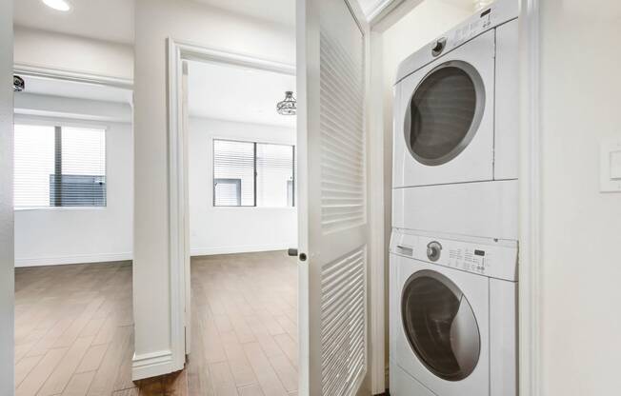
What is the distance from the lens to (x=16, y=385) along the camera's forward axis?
5.46 ft

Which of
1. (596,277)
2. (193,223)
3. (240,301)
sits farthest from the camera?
(193,223)

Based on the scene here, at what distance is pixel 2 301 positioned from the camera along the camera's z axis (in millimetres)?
527

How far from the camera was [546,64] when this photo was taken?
0.84 metres

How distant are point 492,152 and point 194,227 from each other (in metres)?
5.33

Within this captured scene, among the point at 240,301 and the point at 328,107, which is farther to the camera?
the point at 240,301

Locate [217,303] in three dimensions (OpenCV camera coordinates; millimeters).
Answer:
(-1022, 1159, 3033)

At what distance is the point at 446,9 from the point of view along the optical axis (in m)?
1.93

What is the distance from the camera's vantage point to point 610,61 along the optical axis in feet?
2.34

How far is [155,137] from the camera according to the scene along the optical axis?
69.9 inches

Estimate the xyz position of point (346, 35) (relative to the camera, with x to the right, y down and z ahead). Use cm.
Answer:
(17, -77, 131)

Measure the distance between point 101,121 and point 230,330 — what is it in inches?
177

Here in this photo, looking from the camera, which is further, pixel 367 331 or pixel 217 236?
pixel 217 236

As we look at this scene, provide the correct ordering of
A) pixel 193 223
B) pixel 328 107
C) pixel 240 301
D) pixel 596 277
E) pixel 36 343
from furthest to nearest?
pixel 193 223
pixel 240 301
pixel 36 343
pixel 328 107
pixel 596 277

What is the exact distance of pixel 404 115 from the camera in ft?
4.42

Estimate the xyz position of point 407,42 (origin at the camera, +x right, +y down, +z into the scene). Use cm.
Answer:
(62, -101, 178)

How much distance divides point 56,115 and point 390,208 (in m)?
5.52

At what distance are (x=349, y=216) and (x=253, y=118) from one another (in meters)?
4.67

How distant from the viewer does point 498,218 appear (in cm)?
94

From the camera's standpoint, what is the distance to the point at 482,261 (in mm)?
976

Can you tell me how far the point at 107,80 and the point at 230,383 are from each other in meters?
2.63

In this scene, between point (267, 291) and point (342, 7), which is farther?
point (267, 291)

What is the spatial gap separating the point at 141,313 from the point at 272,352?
3.09 ft
